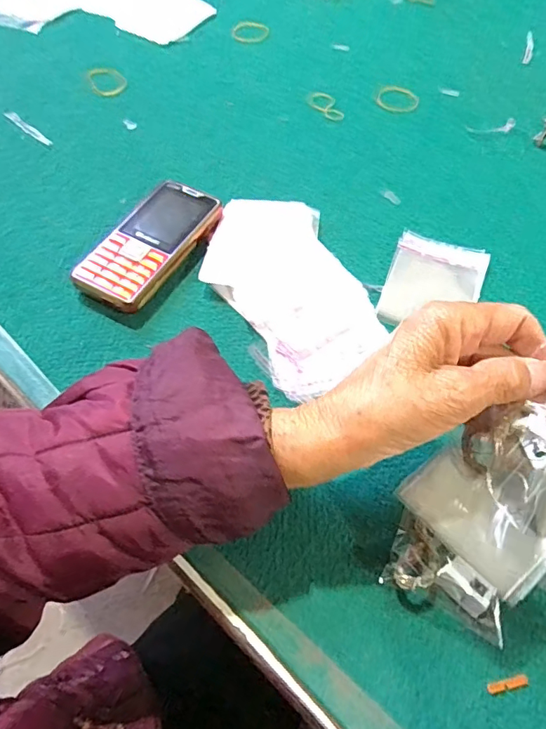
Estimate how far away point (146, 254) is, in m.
0.36
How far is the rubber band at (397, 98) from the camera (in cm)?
50.6
